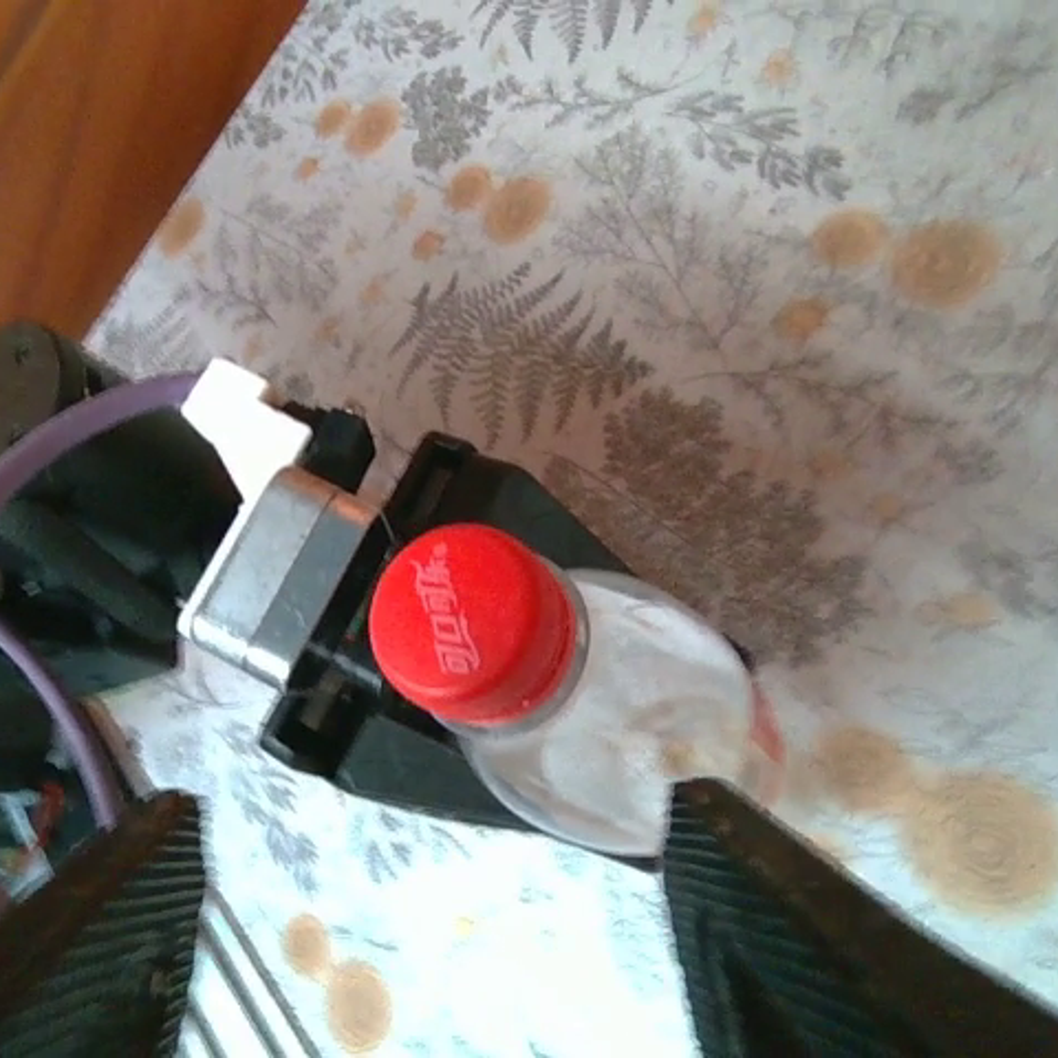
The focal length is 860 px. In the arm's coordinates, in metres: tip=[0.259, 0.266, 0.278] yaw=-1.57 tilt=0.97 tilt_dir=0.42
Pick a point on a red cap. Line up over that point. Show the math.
Red cap: pixel (472, 622)
Spot straight below the gripper: (814, 861)
Gap right in the picture ≈ -0.006 m
Gap up in the picture ≈ 0.029 m
Picture right, in the arm's axes = (cos(yaw), sin(yaw)) = (cos(-1.57), sin(-1.57)) = (0.001, -1.000)
Picture up, in the arm's axes = (-sin(yaw), cos(yaw)) = (1.000, 0.001)
Move = gap right * picture right + gap up * picture up = -0.006 * (0.001, -1.000) + 0.029 * (1.000, 0.001) = (0.029, 0.006) m
Goal = tip + move = (0.259, 0.266) + (0.029, 0.006) = (0.288, 0.272) m
Distance to move = sqrt(0.029^2 + 0.006^2) = 0.030 m
Already lined up (within 0.02 m)? 0.030 >= 0.02, so no
